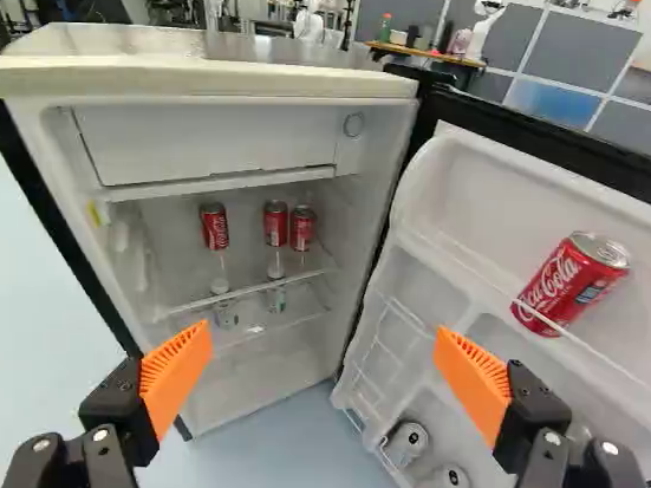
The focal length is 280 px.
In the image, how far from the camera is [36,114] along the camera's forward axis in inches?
9.36

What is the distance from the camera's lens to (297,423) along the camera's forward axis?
0.724 metres

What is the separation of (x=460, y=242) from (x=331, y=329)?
1.647 feet

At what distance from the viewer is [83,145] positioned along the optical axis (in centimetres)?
31.8

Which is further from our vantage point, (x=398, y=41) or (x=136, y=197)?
(x=398, y=41)

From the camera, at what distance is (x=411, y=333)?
0.438 meters

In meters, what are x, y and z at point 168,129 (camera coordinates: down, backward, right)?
(-0.135, -0.349, -0.186)

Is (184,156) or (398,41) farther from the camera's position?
(398,41)

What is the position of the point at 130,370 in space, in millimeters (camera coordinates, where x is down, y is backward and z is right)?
(57, -123, -88)

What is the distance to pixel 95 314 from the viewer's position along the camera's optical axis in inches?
35.93

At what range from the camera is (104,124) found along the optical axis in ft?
1.031

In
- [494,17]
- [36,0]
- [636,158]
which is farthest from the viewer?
[36,0]

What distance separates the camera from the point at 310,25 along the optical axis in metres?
2.531

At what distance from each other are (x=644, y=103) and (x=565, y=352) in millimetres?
4044

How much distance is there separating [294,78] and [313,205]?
0.423 metres

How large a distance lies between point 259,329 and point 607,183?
2.254 feet

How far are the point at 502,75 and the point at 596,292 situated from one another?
3.577 metres

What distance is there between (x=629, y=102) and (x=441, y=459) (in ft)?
12.998

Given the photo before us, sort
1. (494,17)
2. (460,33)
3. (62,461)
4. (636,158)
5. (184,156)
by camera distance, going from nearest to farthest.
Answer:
(62,461) < (636,158) < (184,156) < (494,17) < (460,33)

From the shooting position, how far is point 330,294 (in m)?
0.760

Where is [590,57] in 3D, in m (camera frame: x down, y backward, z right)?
(-1.751, -2.688, 2.484)

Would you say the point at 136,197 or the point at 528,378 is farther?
the point at 136,197

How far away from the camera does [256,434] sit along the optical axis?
0.690 meters
